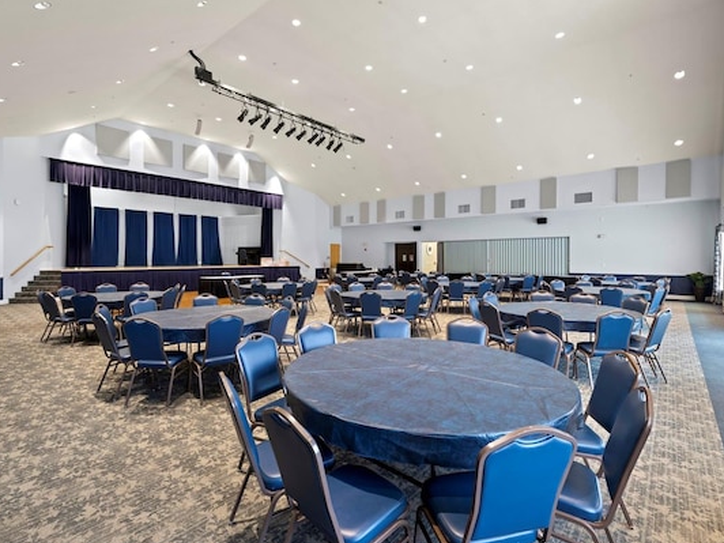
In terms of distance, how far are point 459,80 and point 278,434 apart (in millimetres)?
11135

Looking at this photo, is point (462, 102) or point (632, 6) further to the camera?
point (462, 102)

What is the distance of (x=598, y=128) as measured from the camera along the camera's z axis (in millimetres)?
11886

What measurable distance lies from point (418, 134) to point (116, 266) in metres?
13.2

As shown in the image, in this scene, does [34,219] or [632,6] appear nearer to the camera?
[632,6]

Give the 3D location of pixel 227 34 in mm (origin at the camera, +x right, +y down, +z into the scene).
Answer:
(-3064, -5403, 9273)

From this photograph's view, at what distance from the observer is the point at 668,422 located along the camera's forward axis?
3.83 metres

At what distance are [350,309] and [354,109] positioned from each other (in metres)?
7.52

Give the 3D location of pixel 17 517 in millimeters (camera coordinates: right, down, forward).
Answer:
(-2029, 1447, 2411)

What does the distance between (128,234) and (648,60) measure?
18592 mm

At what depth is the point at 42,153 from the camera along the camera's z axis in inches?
518

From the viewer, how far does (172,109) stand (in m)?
13.6

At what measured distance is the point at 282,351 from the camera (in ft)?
21.9

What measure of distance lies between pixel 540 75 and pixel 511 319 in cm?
777

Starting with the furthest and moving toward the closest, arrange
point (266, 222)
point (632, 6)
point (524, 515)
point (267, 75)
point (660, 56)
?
point (266, 222), point (267, 75), point (660, 56), point (632, 6), point (524, 515)

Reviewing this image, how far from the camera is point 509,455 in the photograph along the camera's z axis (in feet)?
4.70

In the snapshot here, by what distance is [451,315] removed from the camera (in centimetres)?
1063

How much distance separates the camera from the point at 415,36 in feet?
28.6

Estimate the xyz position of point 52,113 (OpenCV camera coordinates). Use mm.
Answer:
(-8113, -4135, 10596)

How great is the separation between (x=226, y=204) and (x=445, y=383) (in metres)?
20.5

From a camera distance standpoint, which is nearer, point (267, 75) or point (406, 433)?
point (406, 433)

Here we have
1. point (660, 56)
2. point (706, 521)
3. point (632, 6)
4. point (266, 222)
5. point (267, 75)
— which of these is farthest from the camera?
point (266, 222)

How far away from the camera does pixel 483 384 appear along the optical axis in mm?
2305
